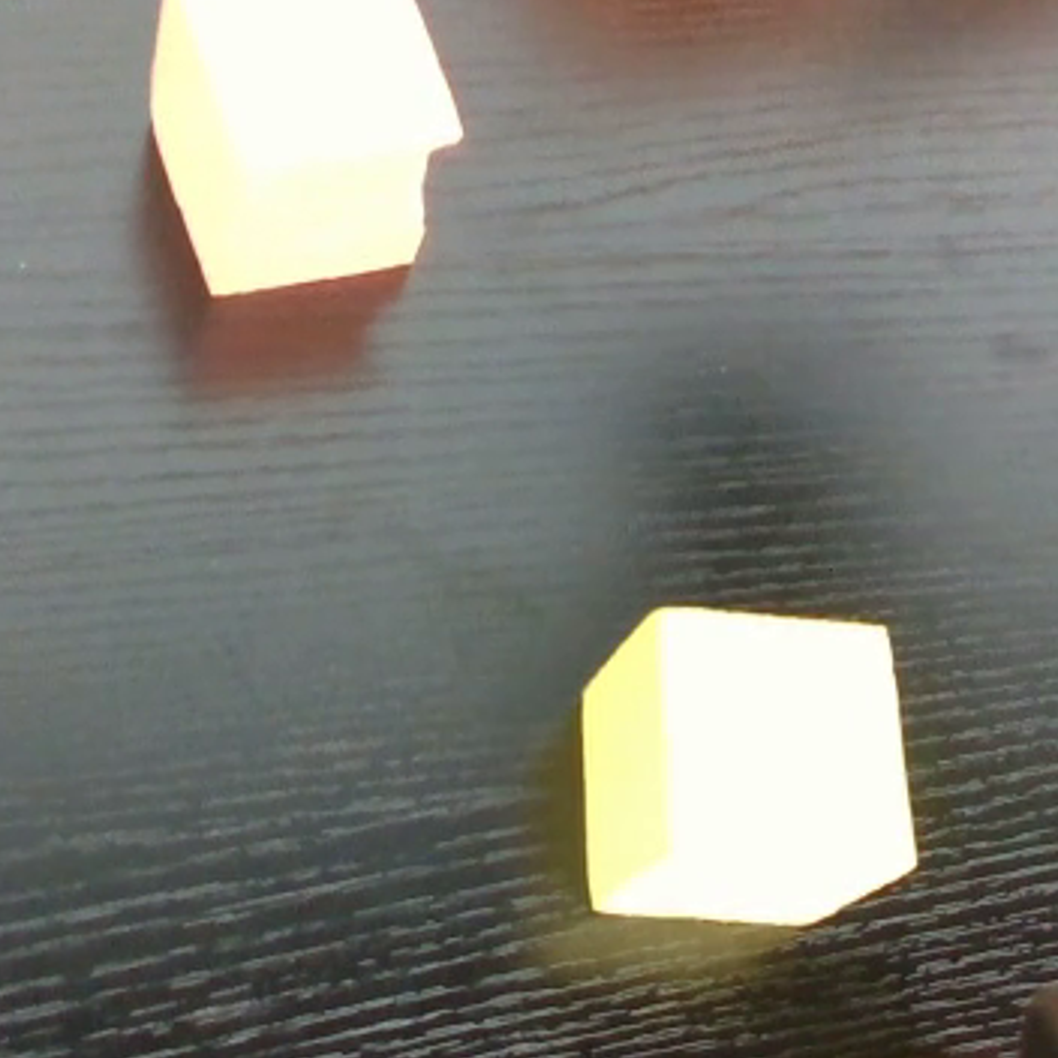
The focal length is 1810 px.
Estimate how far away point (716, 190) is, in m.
0.34
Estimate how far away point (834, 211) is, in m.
0.35
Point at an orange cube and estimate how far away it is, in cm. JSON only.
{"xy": [299, 94], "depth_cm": 28.2}
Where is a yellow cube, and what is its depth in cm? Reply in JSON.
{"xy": [746, 795], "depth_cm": 25.3}
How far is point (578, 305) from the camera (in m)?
0.33
